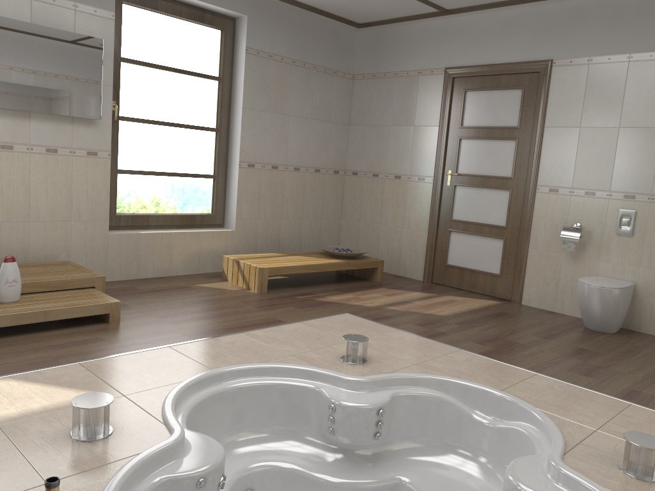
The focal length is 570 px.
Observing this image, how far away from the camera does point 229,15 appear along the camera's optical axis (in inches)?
208

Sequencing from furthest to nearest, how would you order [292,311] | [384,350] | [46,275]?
[292,311] > [46,275] > [384,350]

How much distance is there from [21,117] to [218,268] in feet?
7.03

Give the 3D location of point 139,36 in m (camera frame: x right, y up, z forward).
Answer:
(-1.58, 1.76, 4.76)

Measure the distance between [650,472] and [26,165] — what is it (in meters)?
4.19

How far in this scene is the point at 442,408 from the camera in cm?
296

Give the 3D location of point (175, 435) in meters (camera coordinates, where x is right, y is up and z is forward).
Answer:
(-0.58, -0.72, 2.15)

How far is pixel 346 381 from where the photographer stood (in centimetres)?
290

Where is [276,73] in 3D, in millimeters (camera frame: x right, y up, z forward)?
(-509, 1696, 5602)

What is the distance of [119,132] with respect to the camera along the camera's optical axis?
4761 mm

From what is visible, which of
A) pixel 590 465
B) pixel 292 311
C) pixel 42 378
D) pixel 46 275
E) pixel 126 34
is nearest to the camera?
pixel 590 465

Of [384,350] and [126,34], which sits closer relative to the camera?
[384,350]

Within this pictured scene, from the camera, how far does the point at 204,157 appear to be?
17.7 feet

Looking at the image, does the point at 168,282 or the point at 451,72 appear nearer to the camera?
the point at 168,282

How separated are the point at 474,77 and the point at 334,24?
1.68m

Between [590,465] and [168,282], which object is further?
[168,282]

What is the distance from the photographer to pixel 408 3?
513 centimetres

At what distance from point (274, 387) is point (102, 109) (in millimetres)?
2775

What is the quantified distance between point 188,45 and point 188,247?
1.81 metres

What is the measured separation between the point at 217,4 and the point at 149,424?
398 cm

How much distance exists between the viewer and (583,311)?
170 inches

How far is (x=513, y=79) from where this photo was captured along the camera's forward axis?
5082 millimetres

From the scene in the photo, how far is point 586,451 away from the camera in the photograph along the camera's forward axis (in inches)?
92.0
